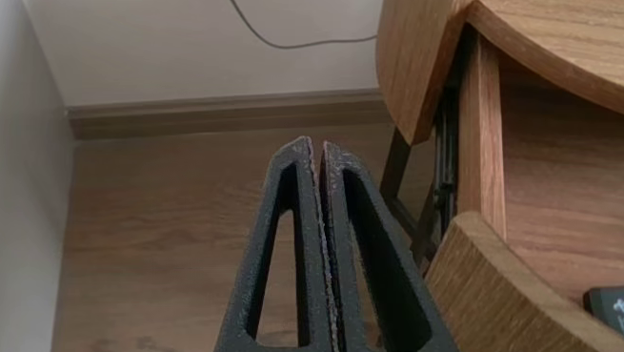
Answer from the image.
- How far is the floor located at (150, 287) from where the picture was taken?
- 865 mm.
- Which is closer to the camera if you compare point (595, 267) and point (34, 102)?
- Point (595, 267).
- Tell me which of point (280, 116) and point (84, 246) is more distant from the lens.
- Point (280, 116).
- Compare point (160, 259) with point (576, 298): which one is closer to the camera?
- Point (576, 298).
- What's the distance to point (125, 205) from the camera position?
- 937 mm.
